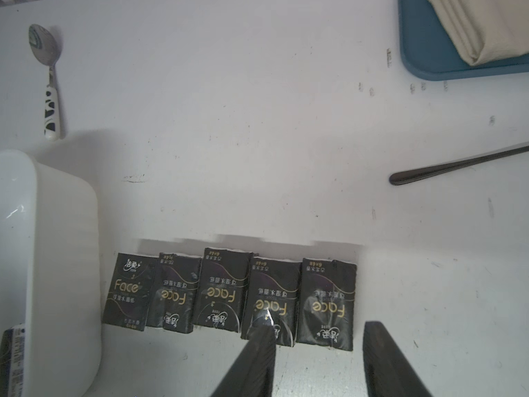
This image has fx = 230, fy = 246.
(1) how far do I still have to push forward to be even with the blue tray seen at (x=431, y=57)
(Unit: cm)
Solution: 18.7 cm.
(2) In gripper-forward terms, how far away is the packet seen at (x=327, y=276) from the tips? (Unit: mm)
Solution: That'd be 76 mm.
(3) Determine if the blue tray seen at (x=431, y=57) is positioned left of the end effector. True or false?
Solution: false
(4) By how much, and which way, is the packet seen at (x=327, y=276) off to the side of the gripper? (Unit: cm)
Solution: Probably 1.8 cm to the right.
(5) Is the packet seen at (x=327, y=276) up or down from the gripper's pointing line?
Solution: It's down in the gripper's frame.
